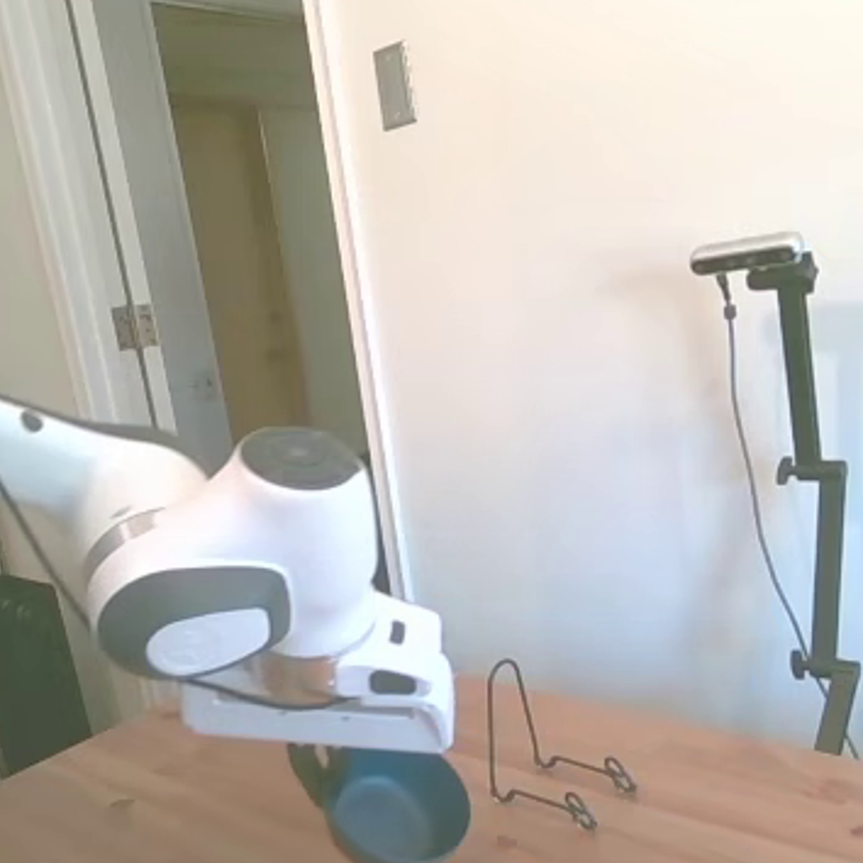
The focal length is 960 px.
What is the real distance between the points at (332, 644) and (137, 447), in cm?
17.6
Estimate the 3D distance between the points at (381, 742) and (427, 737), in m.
0.035
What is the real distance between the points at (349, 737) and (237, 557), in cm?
21.3
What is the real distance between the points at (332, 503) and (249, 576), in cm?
6.2
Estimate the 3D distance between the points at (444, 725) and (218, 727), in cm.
16.8
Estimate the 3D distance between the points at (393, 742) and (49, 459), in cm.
30.7
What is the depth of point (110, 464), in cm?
59.3
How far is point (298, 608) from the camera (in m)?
0.577
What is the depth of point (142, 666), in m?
0.545
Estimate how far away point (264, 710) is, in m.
0.685
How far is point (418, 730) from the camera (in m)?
0.687
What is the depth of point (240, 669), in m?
0.662
